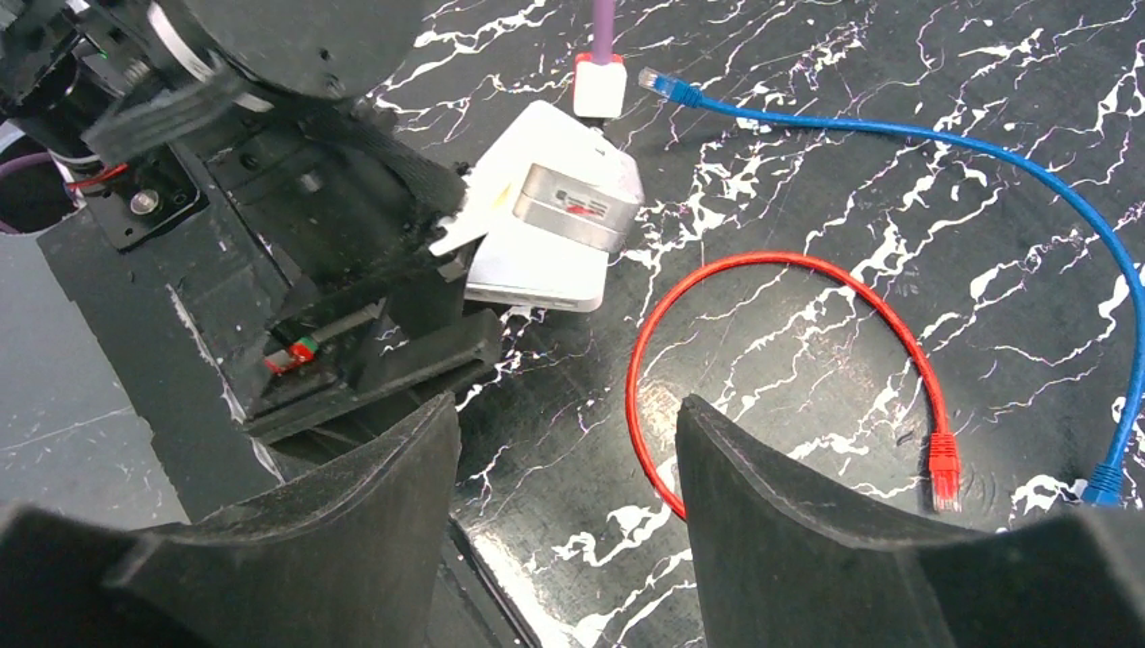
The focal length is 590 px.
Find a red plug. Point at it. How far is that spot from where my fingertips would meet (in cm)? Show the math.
Where the fingertips would meet: at (542, 399), depth ≈ 14.9 cm
Red plug: at (944, 465), depth ≈ 31.6 cm
Forward = object depth - fingertip depth = 31.6 - 14.9 = 16.7 cm
Right of the fingertips ≈ 21.0 cm
Down from the fingertips ≈ 5.6 cm
Distance = √(forward² + right² + down²) = √(16.7² + 21.0² + 5.6²) = 27.4 cm
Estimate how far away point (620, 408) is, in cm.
34.9
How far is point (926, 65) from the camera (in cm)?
41.3
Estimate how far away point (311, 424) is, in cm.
20.5
